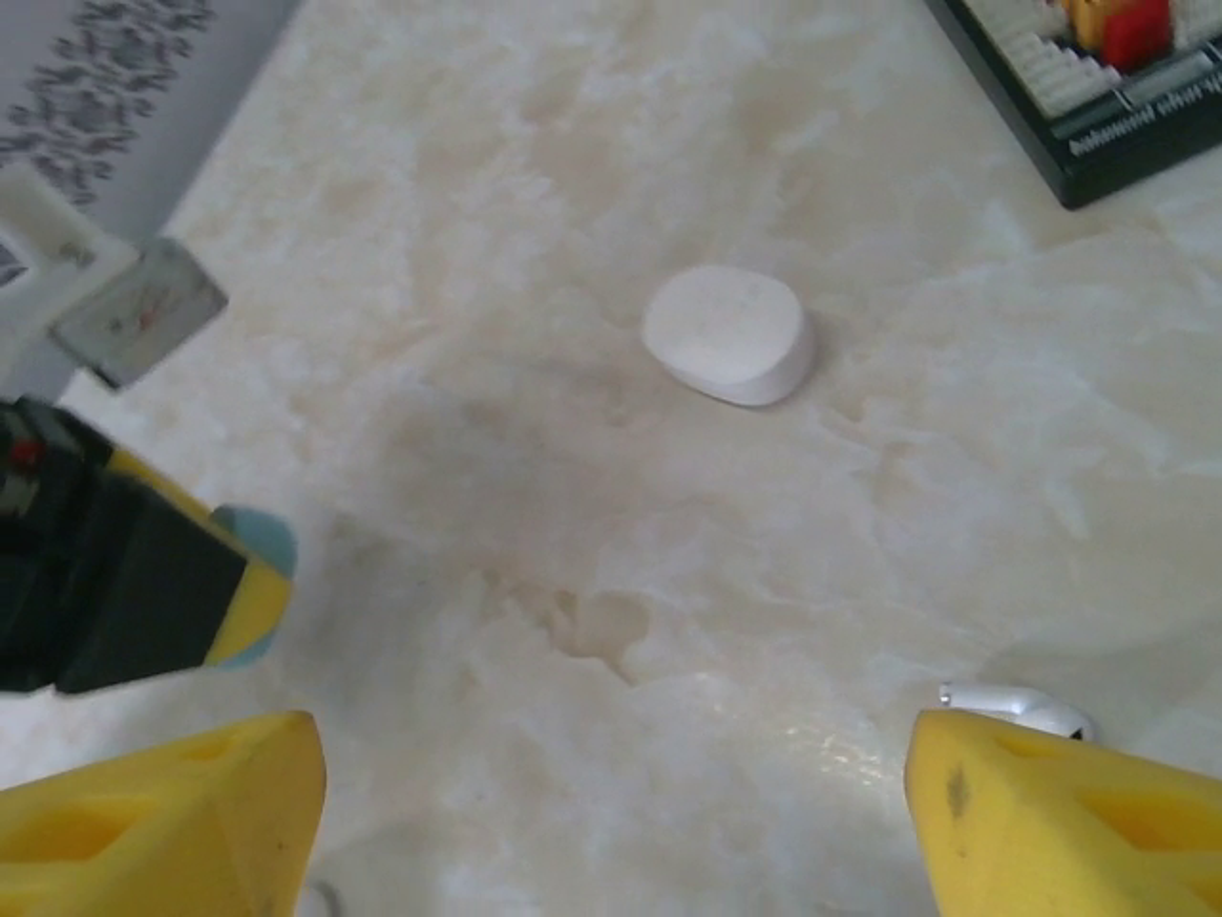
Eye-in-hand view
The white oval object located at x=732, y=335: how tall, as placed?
The white oval object located at x=732, y=335 stands 0.027m high.

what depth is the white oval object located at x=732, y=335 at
The estimated depth of the white oval object located at x=732, y=335 from the camera is 0.242m.

